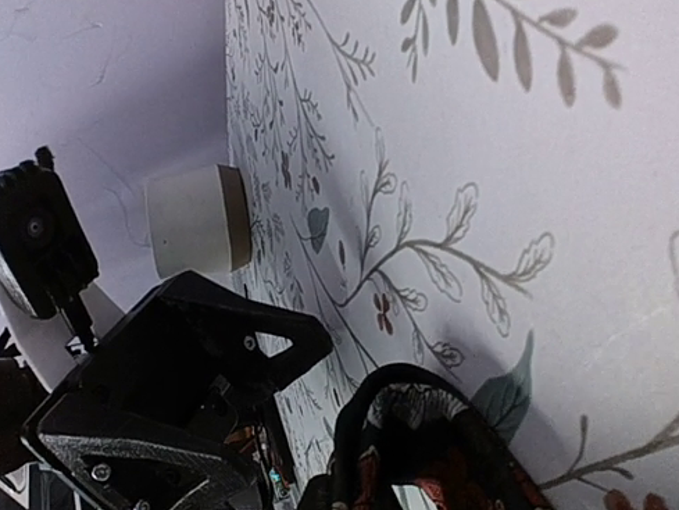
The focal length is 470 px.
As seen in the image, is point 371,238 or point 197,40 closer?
point 371,238

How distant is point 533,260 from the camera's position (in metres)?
0.065

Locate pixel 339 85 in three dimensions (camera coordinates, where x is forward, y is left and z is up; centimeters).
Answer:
(13.0, 0.0, 4.9)

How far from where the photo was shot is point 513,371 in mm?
74

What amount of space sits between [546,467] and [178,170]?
0.520 metres

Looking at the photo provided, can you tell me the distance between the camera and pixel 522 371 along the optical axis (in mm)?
71

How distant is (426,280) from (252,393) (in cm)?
13.4

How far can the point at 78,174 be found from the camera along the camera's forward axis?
0.480 m

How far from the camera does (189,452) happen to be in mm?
117

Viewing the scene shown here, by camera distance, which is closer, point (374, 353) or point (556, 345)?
point (556, 345)

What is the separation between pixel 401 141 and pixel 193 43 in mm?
412

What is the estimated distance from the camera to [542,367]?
0.067 metres

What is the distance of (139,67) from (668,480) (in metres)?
0.505

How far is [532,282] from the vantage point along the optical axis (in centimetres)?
6.6

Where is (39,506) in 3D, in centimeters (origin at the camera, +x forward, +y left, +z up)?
(337.2, 278.8, -235.2)

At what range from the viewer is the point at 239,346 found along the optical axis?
19.5 cm

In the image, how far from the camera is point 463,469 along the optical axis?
0.268 feet

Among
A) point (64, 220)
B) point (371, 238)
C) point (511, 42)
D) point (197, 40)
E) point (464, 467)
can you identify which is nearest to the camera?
point (511, 42)

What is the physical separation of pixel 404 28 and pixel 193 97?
433 mm

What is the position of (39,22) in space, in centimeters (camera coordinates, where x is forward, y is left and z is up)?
(35.9, 29.3, 22.4)

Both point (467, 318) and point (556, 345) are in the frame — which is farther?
point (467, 318)

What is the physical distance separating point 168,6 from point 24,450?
15.71 inches

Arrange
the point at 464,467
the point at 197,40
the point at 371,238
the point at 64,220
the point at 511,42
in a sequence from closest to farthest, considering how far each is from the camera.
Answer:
the point at 511,42
the point at 464,467
the point at 371,238
the point at 64,220
the point at 197,40
